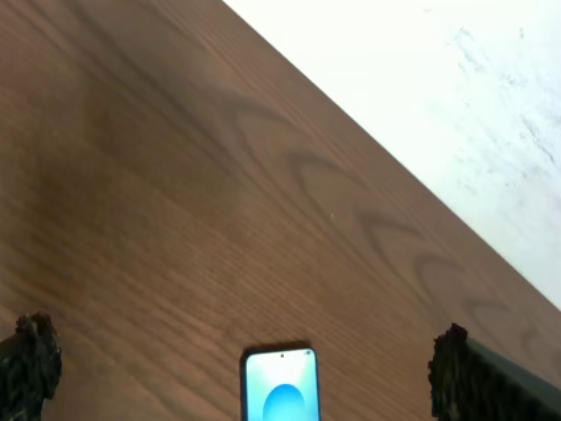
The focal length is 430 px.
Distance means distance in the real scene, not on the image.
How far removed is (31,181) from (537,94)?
0.437 metres

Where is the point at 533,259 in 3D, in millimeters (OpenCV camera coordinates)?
(349, 67, 621)

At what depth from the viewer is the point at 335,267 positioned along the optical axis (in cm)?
43.6

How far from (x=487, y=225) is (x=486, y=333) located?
0.140 metres

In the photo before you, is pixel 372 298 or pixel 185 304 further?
pixel 372 298

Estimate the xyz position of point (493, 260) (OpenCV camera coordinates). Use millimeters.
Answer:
(294, 70, 621)

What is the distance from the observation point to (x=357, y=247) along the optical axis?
0.461m

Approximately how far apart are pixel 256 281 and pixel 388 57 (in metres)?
0.251

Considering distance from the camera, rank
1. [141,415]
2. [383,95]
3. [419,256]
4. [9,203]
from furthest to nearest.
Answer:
[419,256]
[383,95]
[141,415]
[9,203]

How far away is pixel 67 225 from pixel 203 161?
0.414 ft

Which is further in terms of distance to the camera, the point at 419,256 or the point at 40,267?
the point at 419,256

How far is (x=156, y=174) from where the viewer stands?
1.113 feet

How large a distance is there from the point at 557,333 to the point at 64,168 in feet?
2.394

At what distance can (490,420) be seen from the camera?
91mm

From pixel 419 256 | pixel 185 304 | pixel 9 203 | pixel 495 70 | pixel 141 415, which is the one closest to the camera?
pixel 9 203

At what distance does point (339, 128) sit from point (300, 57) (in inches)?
3.51

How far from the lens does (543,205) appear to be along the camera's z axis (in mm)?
529

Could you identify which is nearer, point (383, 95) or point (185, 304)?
point (185, 304)

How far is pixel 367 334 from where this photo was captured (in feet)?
1.449

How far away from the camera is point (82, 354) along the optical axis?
278 millimetres

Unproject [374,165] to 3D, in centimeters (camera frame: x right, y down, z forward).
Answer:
(10.7, -5.2, 50.8)

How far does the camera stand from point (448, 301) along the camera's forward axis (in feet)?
1.756

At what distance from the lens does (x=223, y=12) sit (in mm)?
422
